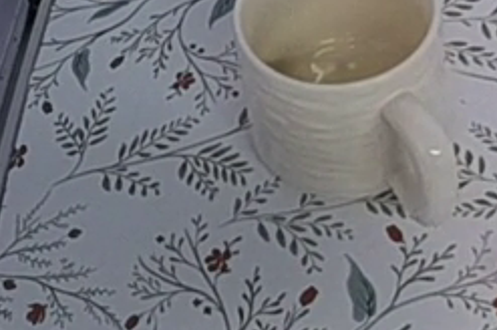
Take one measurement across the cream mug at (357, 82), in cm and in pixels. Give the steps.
Actual span ≈ 8.7 cm
Opposite edges: (243, 94), (443, 74)
Apparent span = √((443 − 243)² + (94 − 74)²) = 201 px
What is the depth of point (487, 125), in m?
0.33
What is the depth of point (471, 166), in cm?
31.8
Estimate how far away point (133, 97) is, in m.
0.39
